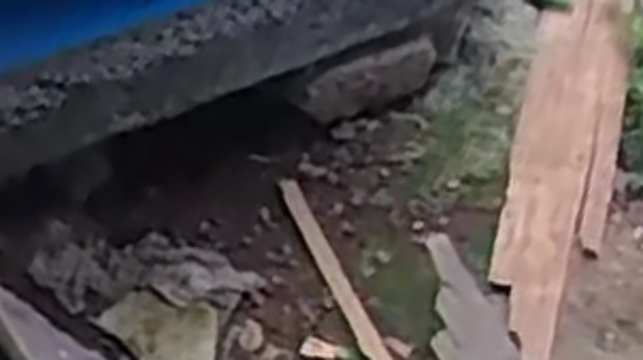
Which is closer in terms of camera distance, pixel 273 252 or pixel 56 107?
pixel 56 107

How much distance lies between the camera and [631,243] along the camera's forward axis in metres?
0.852

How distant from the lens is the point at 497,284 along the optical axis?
31.79 inches

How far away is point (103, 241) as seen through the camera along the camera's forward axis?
2.741ft

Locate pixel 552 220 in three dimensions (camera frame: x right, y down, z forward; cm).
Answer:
(13.5, 2.3, 83.3)

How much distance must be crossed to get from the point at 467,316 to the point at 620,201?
6.18 inches

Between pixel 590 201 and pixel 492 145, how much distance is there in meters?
0.069

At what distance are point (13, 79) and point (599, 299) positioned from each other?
348 mm

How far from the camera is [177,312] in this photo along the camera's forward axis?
2.630 feet

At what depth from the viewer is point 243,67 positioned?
804 mm

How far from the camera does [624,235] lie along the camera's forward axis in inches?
33.75

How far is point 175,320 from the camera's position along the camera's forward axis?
79.7 cm

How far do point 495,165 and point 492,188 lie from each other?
1.8cm

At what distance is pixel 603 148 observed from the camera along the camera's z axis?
87.3 cm

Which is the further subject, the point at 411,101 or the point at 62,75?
the point at 411,101

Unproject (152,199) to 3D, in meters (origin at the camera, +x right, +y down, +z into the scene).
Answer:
(-0.104, 0.012, 0.845)

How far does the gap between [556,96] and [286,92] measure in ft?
0.555

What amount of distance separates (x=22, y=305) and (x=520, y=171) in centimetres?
30.7

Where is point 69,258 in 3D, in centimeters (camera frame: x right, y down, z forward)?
(-15.1, 4.8, 82.1)

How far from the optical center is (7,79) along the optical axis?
0.725m

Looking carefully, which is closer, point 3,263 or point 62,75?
point 62,75
